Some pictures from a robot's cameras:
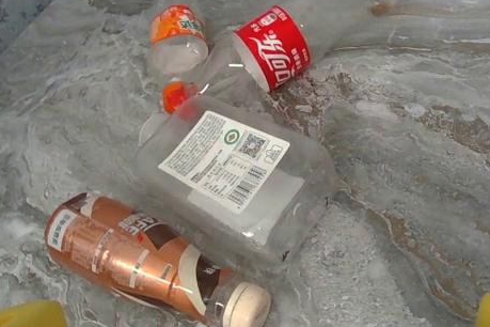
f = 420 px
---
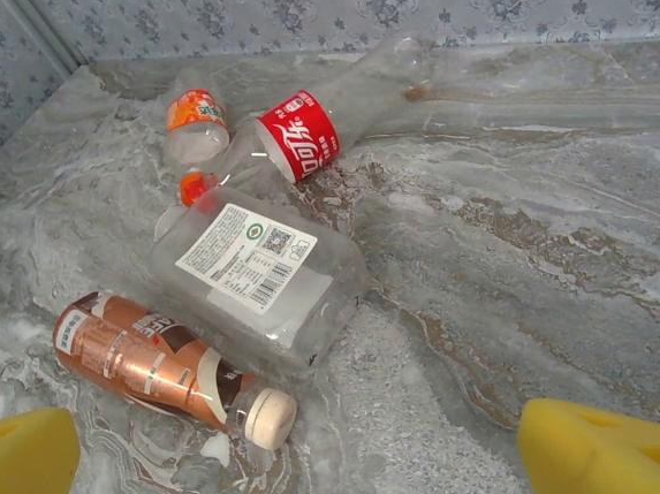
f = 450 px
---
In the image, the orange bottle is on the left.
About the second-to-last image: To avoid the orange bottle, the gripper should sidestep right.
